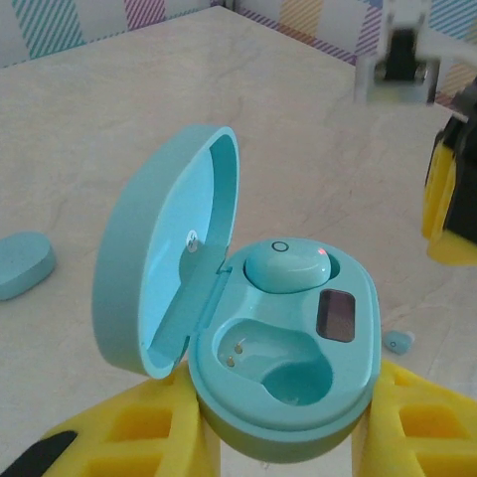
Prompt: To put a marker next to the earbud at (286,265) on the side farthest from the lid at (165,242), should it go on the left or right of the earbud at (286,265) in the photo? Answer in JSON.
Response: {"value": "right"}

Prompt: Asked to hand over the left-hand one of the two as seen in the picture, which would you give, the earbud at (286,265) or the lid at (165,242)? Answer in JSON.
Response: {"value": "the lid"}

